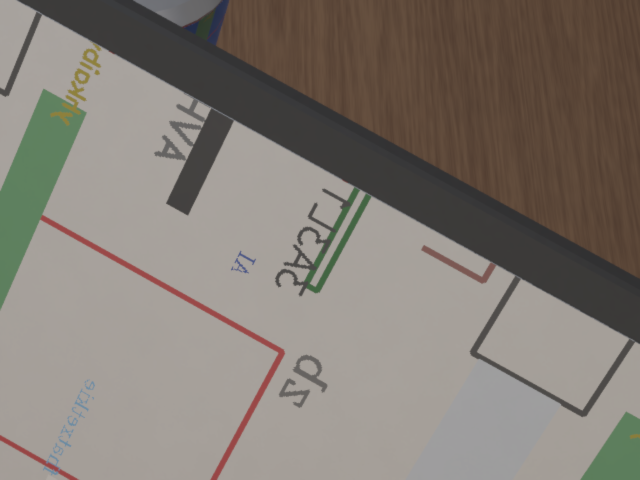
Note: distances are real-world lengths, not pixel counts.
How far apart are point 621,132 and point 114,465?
30.6 cm

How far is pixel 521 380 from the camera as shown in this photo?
275 mm

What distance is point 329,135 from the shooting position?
268 mm

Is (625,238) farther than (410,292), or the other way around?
(625,238)

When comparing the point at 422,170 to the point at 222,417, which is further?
the point at 222,417

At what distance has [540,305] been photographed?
269 millimetres

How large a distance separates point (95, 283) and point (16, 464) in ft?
0.16

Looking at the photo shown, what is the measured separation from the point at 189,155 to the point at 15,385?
0.07 meters

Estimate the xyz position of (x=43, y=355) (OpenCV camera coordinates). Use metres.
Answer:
(-0.058, 0.024, 0.297)

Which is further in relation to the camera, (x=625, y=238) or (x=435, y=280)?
(x=625, y=238)

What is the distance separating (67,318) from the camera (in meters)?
0.29

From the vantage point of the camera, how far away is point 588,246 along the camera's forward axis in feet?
1.68

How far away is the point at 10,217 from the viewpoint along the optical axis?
28.8cm

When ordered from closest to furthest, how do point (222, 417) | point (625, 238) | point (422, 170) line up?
point (422, 170), point (222, 417), point (625, 238)

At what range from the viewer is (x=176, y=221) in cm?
28.0

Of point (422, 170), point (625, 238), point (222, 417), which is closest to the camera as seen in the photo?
point (422, 170)

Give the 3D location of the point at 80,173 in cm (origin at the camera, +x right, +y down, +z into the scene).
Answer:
(-4.8, -1.3, 28.2)

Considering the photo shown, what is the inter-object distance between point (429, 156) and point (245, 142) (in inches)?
9.85

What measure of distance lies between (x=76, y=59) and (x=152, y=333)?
0.06m

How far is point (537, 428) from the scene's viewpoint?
10.92 inches

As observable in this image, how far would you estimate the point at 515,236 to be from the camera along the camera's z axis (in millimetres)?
267

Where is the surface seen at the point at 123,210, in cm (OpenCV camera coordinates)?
(-3.9, -0.6, 28.2)
